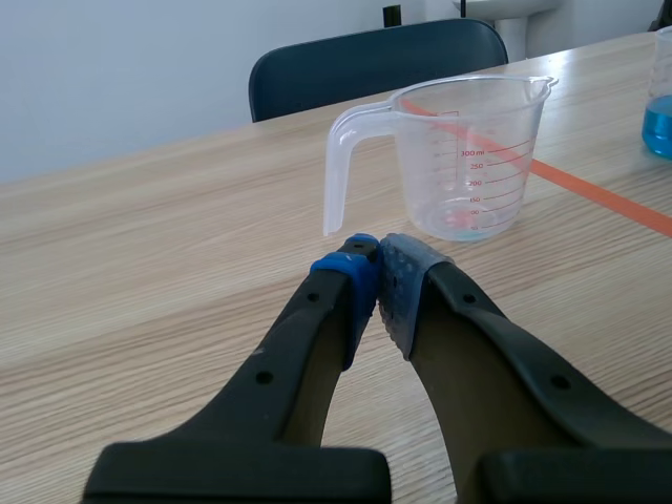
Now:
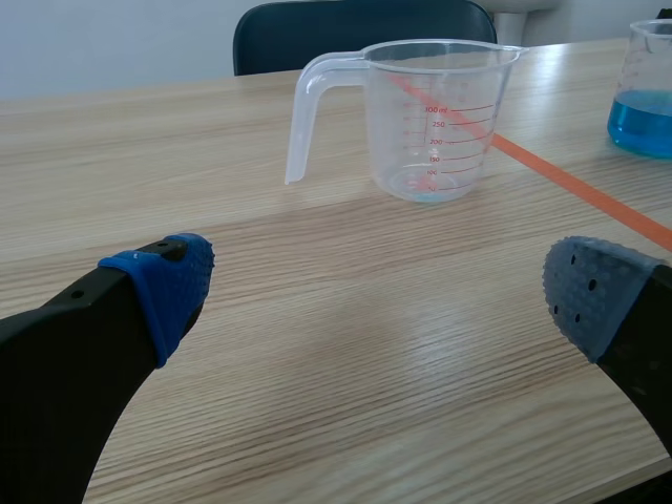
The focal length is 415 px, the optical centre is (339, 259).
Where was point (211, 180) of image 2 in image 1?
[249, 237]
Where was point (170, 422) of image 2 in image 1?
out of view
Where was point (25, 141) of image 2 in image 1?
[67, 214]
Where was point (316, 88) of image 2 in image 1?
[348, 142]
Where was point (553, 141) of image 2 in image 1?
[586, 157]
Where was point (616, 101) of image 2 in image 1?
[649, 110]
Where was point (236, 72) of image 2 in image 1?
[254, 119]
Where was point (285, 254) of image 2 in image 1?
hidden
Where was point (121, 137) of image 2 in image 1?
[155, 200]
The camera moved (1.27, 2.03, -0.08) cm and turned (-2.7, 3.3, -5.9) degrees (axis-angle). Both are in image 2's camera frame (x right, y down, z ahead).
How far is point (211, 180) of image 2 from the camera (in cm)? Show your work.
In image 1: (249, 237)
Lens distortion: small
With the camera's turn undone = (249, 237) rotated by (2.7, -3.3, 5.9) degrees = (227, 206)
Parallax in y = 206 - 180 = 26 px
Pixels from centre = 206 - 259 = -53 px
Depth = (focal length × move down - pixels from centre × move ahead) / parallax = (415 × 2.03 - (-53) × (-0.08)) / 26 = (842.45 - 4.24) / 26 = 838.21 / 26 = 32.2 cm
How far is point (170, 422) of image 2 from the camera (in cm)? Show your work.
In image 1: out of view, so can't triangulate
Depth ≈ 15.1 cm
